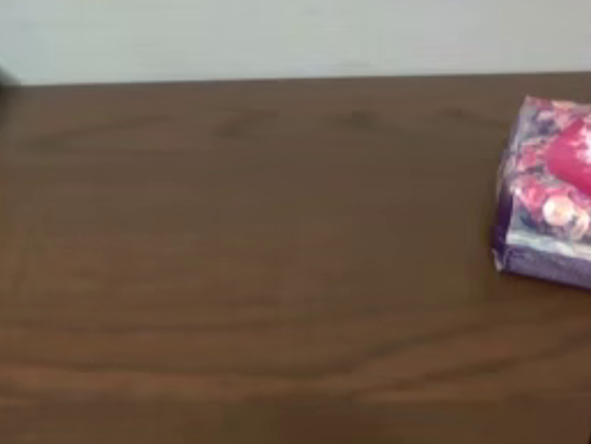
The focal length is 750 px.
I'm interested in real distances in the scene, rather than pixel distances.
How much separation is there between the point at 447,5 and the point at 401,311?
11.90 inches

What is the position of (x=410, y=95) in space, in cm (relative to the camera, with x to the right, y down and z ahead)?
(8.7, -9.8, 59.0)

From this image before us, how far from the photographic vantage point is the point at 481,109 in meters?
0.572

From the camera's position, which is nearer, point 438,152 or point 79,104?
point 438,152

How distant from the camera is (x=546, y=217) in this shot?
0.371 m

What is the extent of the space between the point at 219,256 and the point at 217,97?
0.691ft

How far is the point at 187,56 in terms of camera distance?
0.585 meters

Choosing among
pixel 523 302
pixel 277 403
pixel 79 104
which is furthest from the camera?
pixel 79 104

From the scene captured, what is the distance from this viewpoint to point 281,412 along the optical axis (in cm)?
31.7

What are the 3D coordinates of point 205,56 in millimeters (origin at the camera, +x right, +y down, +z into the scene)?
(-72, -132, 586)

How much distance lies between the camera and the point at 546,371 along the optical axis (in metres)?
0.345

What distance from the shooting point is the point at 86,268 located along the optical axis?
15.48 inches

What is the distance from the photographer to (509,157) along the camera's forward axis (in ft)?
1.345

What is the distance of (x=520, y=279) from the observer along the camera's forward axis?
40.1 centimetres

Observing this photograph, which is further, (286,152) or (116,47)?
(116,47)

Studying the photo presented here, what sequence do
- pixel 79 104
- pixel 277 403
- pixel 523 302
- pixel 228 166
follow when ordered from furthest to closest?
pixel 79 104, pixel 228 166, pixel 523 302, pixel 277 403

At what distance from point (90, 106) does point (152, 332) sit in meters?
0.266

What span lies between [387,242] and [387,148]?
0.111 m

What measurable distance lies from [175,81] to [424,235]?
0.872 ft

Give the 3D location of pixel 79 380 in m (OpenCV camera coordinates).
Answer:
(-0.097, 0.071, 0.326)

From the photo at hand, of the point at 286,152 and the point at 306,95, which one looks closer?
the point at 286,152

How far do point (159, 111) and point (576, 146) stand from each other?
0.295 meters

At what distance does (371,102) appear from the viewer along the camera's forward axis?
1.892 feet
